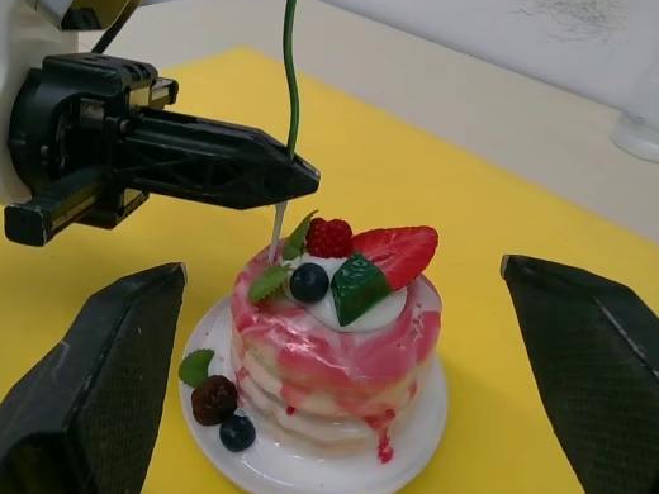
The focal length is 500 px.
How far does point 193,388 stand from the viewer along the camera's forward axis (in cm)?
21.8

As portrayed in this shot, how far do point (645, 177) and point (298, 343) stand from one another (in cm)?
44.1

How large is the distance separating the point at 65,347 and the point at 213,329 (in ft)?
0.582

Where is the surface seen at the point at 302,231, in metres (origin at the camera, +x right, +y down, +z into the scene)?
(-0.011, -0.006, 0.196)

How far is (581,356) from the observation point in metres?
0.078

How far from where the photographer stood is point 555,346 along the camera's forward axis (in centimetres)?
8.5

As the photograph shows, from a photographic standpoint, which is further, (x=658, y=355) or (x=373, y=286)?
(x=373, y=286)

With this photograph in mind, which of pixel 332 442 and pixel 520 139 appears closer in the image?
pixel 332 442

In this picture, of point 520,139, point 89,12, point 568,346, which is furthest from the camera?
point 520,139

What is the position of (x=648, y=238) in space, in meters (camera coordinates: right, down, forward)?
(0.251, -0.007, 0.397)

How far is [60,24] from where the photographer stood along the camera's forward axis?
0.155 metres

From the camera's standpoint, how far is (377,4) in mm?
722

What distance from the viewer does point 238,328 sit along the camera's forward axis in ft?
0.622

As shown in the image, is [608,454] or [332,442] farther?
[332,442]

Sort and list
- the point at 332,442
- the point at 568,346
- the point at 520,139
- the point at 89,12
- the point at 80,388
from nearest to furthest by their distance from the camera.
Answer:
the point at 80,388
the point at 568,346
the point at 89,12
the point at 332,442
the point at 520,139

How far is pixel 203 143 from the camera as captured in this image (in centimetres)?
17.6

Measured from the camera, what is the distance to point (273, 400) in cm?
19.3

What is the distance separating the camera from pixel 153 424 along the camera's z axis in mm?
84

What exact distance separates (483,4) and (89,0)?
59.8 centimetres

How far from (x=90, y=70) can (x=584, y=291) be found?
6.48 inches

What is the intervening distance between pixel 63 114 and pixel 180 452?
5.65 inches

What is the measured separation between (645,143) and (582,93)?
0.464 ft

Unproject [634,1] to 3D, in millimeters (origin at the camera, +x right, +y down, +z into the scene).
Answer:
(333, -268, 533)
